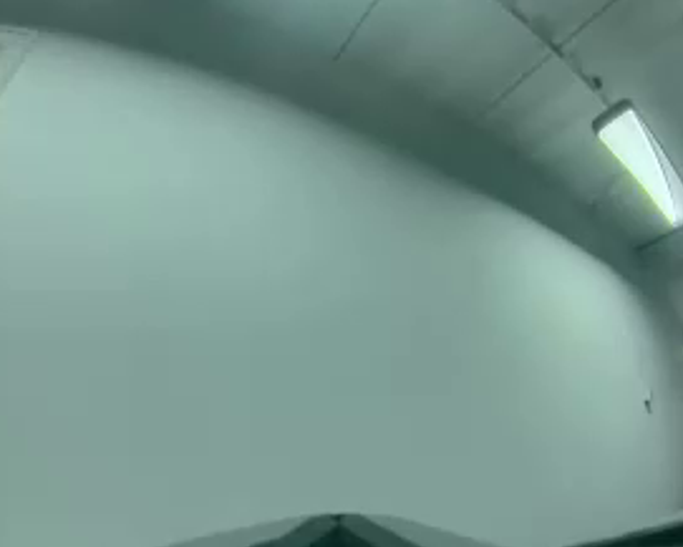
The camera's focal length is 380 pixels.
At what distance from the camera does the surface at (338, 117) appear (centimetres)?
About 132.8 centimetres.
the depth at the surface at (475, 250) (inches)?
I'd estimate 54.9 inches.
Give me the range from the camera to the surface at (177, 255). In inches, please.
The camera is 29.4 inches from the surface at (177, 255).
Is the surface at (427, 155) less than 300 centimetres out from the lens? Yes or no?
Yes.
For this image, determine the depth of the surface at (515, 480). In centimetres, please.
Roughly 97.7 centimetres from the viewpoint.
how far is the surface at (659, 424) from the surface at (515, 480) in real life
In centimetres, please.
approx 171.3 centimetres
